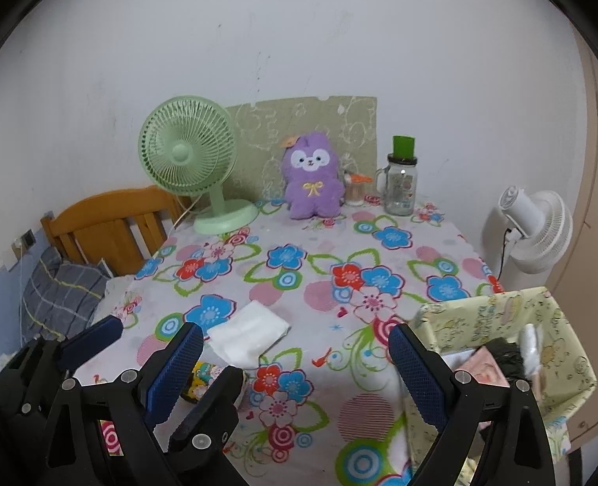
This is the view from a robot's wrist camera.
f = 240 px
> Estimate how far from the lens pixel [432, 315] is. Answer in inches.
7.2in or so.
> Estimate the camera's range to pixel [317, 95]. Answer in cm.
It's 53.5cm away.
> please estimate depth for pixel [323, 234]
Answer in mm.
About 493mm.
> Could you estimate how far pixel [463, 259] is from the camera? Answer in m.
Pixel [463, 259] sits about 0.384m away.
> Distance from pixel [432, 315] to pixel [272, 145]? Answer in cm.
About 57.0cm apart.
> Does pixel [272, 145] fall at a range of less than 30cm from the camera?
no
